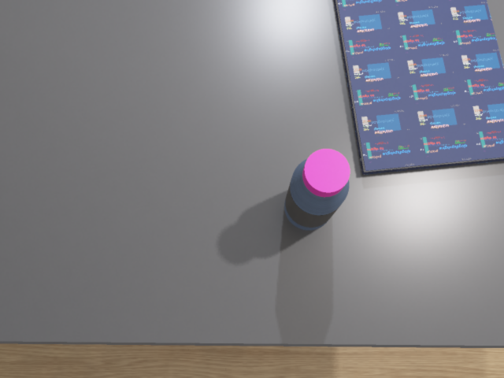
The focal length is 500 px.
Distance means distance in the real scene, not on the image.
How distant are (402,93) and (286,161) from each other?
121 mm

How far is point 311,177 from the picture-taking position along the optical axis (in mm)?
330

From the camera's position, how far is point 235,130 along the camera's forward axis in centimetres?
45.7

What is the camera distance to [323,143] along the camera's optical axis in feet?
1.488

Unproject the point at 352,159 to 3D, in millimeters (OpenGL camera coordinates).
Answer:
(90, 26, -450)

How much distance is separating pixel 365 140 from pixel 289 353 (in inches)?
28.17

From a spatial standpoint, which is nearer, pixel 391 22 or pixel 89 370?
pixel 391 22

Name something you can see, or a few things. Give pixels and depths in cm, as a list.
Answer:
- bottle (317, 189): 32.8 cm

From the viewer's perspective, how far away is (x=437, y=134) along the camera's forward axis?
0.442 m

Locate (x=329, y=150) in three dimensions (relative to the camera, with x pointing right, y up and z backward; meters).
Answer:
(0.052, 0.026, -0.335)

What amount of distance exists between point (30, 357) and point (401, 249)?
0.896 metres

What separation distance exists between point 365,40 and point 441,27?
7.2 cm

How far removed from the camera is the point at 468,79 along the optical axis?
45.5cm

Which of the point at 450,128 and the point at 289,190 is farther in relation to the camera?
the point at 450,128

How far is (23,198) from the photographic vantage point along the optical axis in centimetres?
44.0

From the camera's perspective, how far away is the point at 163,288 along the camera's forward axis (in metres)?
0.421

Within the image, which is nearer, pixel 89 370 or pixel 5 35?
pixel 5 35

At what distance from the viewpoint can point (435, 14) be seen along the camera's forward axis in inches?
18.57
